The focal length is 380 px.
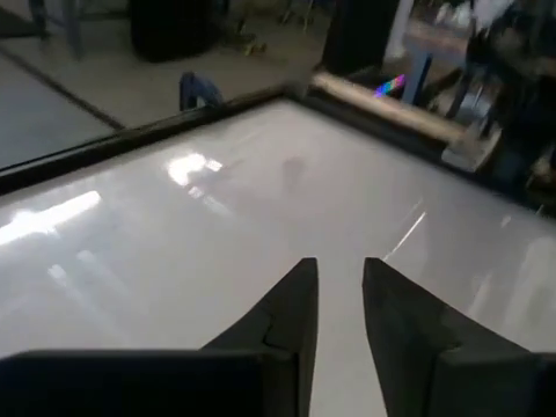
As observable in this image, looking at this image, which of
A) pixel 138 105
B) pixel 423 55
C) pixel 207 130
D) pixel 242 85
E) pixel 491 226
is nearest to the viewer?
pixel 491 226

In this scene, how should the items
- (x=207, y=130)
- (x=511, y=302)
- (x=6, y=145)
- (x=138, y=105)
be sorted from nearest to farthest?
(x=511, y=302)
(x=207, y=130)
(x=6, y=145)
(x=138, y=105)

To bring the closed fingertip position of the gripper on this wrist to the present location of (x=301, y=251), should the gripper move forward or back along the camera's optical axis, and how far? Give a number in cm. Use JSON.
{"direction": "forward", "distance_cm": 24.7}

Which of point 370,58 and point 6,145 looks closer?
point 6,145

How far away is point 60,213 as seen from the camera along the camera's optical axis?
0.365 m

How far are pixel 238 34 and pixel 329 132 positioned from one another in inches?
164.54

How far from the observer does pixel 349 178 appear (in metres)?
0.468

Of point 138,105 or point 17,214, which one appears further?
point 138,105

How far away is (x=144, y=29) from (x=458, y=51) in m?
2.767

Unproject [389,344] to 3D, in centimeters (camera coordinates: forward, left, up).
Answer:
(7.8, -2.4, -2.9)

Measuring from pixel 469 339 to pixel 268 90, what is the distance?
0.626 meters

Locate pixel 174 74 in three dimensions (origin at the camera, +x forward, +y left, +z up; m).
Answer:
(3.175, 0.846, 1.103)

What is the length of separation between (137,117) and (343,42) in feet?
6.392

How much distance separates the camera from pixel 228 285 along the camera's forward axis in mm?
315

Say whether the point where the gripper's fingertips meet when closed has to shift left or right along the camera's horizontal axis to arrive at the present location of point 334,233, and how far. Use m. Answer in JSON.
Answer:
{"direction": "right", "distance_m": 0.038}

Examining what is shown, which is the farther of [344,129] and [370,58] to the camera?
[370,58]

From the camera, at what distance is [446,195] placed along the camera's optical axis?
0.462 metres

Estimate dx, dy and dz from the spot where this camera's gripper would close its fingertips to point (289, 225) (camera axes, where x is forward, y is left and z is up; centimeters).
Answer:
(27.5, 0.7, 0.3)

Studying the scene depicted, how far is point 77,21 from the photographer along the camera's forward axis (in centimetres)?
331.5

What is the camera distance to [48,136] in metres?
2.177

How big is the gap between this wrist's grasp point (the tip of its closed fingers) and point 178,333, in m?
0.202

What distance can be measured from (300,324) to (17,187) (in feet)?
1.352

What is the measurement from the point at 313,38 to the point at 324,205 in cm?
456.3

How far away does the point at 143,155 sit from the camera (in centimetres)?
46.0

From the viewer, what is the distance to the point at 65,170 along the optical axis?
41.5cm

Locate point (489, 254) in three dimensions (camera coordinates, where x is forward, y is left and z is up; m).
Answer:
(0.378, -0.224, -0.049)

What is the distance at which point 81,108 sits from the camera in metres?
2.500
